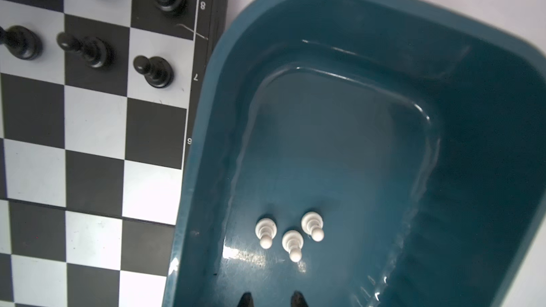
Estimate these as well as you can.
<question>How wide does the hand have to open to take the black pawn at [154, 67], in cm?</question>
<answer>Maybe 2.0 centimeters.</answer>
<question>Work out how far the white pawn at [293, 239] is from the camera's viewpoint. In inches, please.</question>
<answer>Estimated at 6.5 inches.</answer>
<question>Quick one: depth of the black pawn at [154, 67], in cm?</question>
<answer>Approximately 12.0 centimeters.</answer>
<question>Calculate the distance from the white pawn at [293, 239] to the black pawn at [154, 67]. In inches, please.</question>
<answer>Close to 5.2 inches.</answer>
